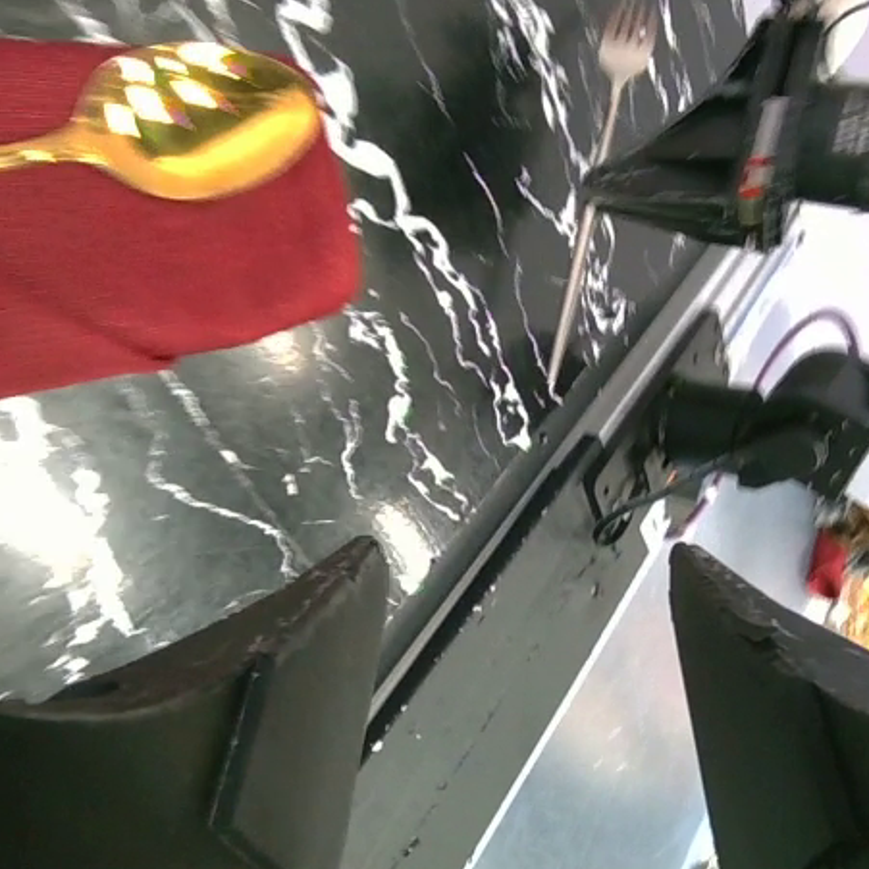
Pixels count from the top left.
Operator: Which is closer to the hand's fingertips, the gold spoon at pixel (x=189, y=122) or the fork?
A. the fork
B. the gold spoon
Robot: B
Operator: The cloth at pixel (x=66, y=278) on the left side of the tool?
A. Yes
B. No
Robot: A
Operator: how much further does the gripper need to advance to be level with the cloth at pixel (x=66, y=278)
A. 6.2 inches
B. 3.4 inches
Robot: B
